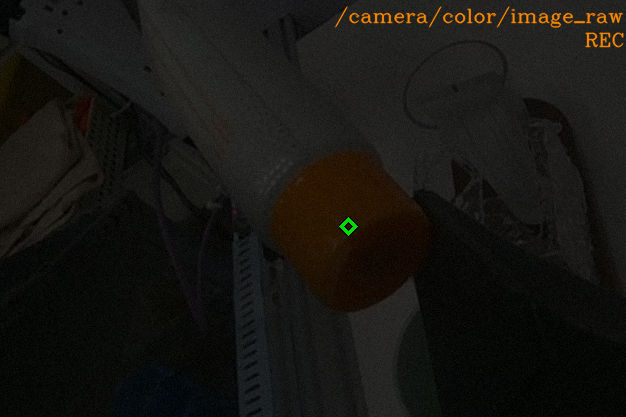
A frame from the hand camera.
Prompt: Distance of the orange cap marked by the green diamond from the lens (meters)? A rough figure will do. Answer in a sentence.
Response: It's 0.12 m away.

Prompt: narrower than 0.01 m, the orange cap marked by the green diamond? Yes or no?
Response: no

